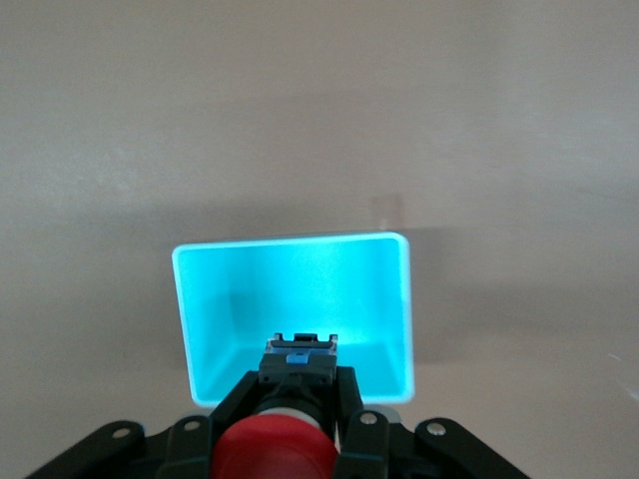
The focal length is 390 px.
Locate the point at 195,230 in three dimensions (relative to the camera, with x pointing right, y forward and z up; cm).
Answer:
(-10.2, 30.9, 1.1)

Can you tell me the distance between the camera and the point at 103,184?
0.308 m

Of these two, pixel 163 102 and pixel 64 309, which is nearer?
pixel 163 102

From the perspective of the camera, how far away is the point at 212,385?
0.272 metres

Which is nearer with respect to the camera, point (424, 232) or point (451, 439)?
point (451, 439)

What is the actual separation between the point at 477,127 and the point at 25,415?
457 millimetres

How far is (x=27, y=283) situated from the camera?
0.327 meters

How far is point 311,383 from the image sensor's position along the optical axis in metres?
0.136

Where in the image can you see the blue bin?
(394, 299)

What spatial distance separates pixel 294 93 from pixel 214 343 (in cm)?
19.5

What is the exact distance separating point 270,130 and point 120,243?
15.4 cm

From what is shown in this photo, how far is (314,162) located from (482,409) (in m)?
0.244

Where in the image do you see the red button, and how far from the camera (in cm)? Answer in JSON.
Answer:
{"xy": [275, 448], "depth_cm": 10.4}

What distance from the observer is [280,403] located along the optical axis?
122 mm

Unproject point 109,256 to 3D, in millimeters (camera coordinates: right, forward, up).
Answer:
(-176, 318, -11)

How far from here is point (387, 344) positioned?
0.304m

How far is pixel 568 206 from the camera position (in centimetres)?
28.6

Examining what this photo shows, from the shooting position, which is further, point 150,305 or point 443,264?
point 150,305

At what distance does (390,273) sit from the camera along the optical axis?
0.282 metres
